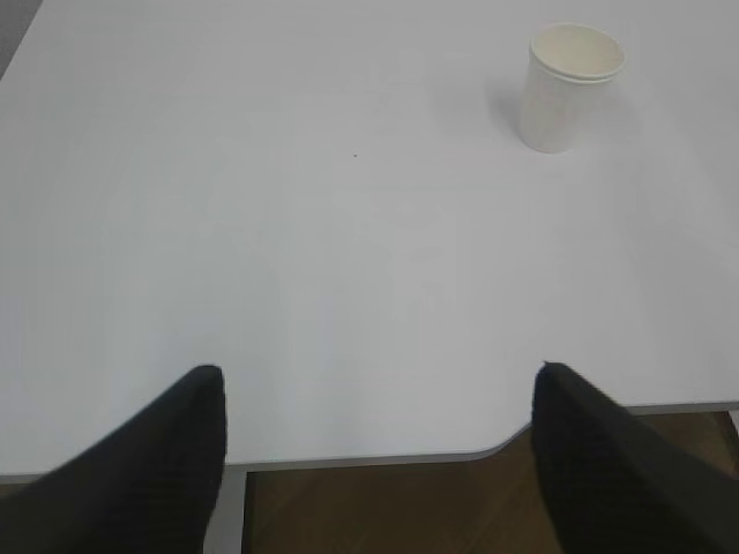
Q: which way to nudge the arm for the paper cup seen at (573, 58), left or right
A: Right
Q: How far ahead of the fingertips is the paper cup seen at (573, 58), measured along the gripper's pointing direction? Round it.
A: About 40 cm
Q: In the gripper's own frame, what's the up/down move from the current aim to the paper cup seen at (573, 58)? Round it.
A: Up by 6 cm
